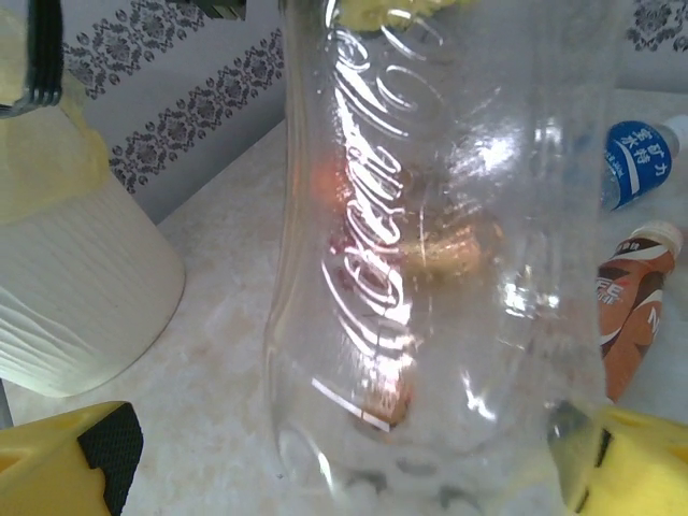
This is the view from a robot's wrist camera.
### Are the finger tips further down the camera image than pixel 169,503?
no

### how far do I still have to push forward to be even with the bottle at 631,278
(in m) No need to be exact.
0.17

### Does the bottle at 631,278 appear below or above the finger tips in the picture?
above

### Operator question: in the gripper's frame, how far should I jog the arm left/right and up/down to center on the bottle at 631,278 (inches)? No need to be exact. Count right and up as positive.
(7, -2)

